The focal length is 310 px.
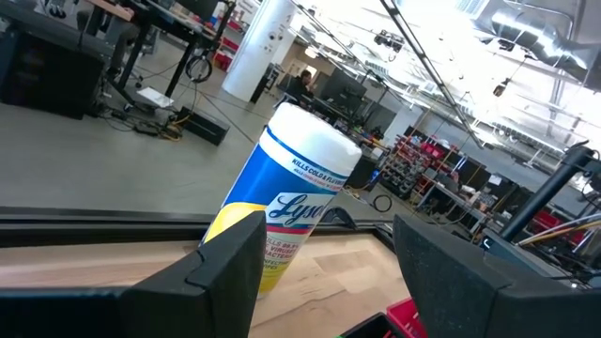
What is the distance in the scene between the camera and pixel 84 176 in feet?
4.990

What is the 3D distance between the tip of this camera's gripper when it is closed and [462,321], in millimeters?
51

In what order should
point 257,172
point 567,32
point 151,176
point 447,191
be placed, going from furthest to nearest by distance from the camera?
1. point 447,191
2. point 567,32
3. point 151,176
4. point 257,172

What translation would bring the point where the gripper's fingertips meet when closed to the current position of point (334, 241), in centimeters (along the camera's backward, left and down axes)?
(-41.7, -4.5, 10.1)

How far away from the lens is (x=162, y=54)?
361.0 cm

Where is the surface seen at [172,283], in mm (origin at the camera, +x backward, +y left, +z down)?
(-59, 26, 22)

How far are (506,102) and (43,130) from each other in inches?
207.73

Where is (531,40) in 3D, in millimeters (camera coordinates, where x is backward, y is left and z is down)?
(-3082, -2346, -1347)

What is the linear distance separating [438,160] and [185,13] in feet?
12.194

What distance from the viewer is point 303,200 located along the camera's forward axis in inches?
11.68

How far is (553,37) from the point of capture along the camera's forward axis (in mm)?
2986

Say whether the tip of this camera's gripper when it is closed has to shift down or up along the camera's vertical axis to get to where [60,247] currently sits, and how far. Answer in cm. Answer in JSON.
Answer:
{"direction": "down", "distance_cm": 4.9}

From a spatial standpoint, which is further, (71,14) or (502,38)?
(502,38)

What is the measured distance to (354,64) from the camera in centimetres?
500.3

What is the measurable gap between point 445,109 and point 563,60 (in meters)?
1.760

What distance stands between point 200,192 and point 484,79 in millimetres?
4351

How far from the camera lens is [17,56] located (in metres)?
1.640

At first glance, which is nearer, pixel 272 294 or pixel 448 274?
pixel 448 274

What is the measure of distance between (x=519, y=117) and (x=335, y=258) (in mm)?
5164

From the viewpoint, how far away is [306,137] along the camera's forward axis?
0.280 meters

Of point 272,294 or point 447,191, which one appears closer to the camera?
point 272,294

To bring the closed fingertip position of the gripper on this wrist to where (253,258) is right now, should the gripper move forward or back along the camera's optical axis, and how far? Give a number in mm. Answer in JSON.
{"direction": "back", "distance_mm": 22}

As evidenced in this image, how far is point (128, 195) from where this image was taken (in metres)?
1.547

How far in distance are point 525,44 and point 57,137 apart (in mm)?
4142

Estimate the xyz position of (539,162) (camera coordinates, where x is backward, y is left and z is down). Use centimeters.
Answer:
(-448.5, -352.5, -13.9)

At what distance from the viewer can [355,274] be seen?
1.505ft

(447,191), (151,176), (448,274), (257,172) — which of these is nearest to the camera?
(448,274)
